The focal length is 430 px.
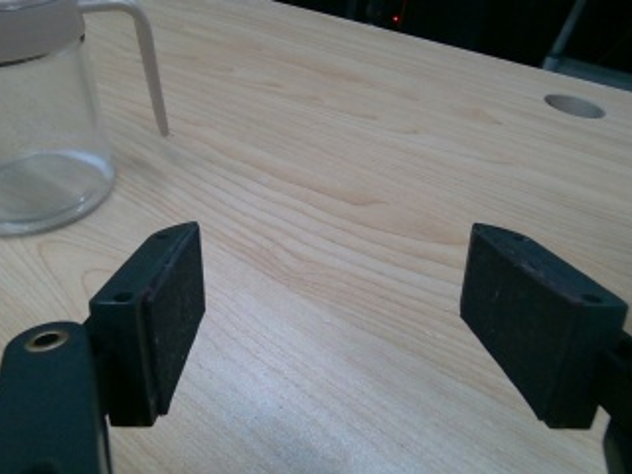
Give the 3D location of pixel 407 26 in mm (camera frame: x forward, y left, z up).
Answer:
(1722, -364, 839)

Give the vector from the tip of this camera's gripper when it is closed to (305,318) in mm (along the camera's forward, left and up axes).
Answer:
(57, 8, -26)

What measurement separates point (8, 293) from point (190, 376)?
83 mm

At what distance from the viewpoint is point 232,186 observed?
233 millimetres

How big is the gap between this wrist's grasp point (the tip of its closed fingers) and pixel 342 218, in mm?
111

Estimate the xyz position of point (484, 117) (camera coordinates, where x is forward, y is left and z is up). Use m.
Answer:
(0.340, -0.131, 0.093)

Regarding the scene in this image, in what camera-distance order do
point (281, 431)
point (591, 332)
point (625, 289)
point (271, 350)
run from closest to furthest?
1. point (591, 332)
2. point (281, 431)
3. point (271, 350)
4. point (625, 289)

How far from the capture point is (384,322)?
172 mm

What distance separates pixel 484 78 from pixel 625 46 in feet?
4.62

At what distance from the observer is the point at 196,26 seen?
44.8cm

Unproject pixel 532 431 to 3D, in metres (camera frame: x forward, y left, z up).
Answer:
(0.144, -0.071, -0.064)

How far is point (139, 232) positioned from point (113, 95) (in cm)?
16.0

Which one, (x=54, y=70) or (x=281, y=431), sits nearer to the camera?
(x=281, y=431)

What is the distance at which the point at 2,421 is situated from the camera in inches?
1.94

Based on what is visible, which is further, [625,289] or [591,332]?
[625,289]

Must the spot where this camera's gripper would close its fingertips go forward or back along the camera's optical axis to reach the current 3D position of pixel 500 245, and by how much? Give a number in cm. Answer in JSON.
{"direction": "back", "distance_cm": 2.4}

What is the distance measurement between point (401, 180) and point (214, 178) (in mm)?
109

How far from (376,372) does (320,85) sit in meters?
0.27

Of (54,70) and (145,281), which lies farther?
(54,70)

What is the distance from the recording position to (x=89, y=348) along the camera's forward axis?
2.53 inches

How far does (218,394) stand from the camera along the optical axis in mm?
141

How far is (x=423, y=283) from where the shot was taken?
0.629ft

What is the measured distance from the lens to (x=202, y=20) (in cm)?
46.6

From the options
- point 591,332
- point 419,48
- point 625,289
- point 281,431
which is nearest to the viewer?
point 591,332

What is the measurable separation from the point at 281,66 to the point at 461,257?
25.7 centimetres

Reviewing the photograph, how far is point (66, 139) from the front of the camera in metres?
0.17

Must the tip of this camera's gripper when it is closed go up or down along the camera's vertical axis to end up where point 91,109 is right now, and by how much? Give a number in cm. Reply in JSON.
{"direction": "up", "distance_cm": 6.3}
